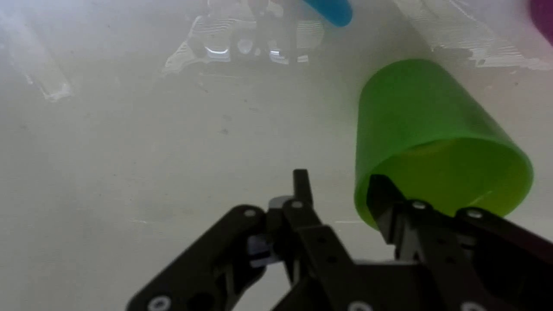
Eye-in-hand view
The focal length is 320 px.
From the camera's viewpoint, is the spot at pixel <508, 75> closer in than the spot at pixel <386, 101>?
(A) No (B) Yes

A

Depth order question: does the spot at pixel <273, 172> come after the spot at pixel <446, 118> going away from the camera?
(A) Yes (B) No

A

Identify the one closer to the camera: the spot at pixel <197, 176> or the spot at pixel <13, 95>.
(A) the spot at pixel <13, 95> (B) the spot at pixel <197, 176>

A

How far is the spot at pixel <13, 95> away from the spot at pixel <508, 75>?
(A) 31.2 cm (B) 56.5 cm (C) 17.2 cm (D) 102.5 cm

A

